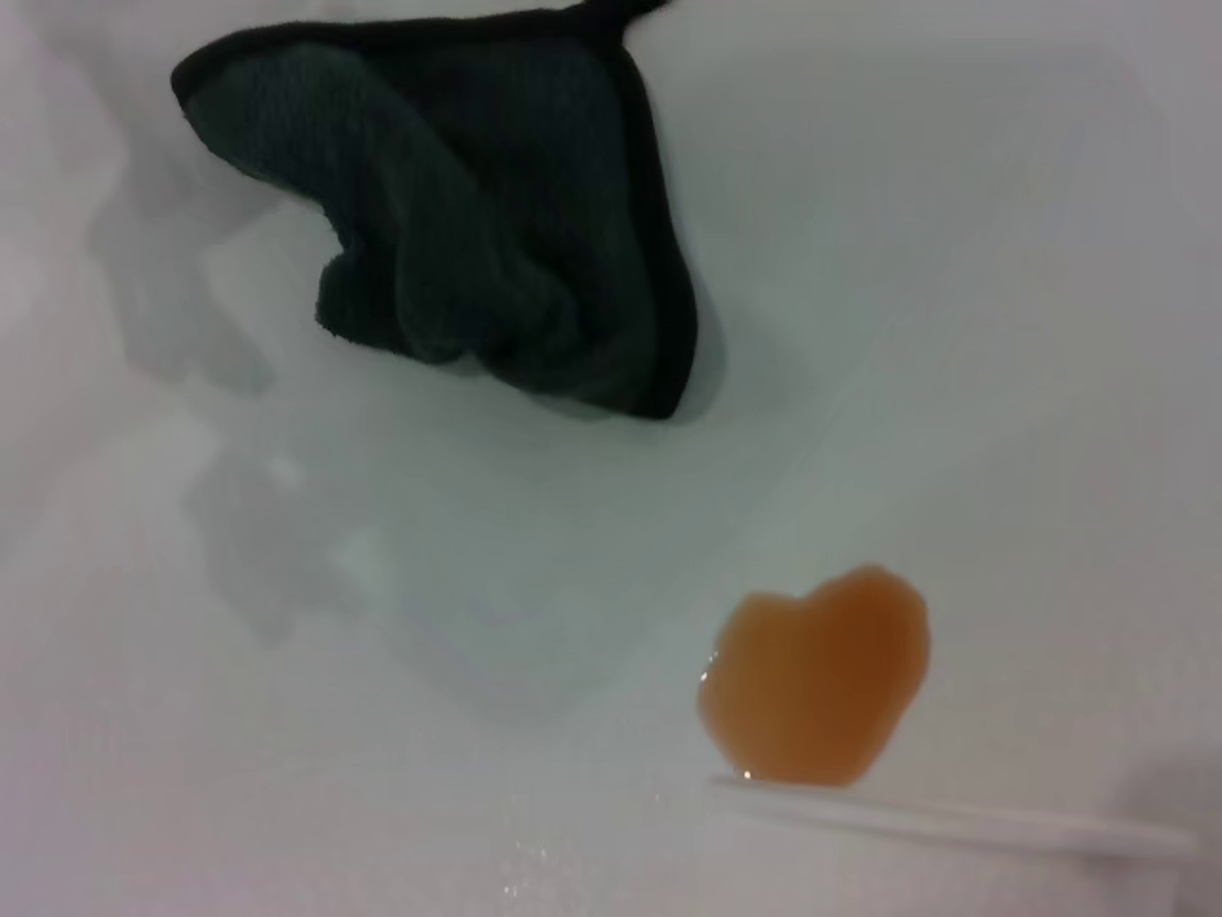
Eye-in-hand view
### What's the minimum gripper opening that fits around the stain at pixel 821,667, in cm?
Roughly 4 centimeters

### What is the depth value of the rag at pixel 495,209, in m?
Roughly 0.26 meters

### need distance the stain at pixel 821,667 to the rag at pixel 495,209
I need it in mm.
Roughly 121 millimeters

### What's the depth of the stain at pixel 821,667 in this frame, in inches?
Roughly 9 inches

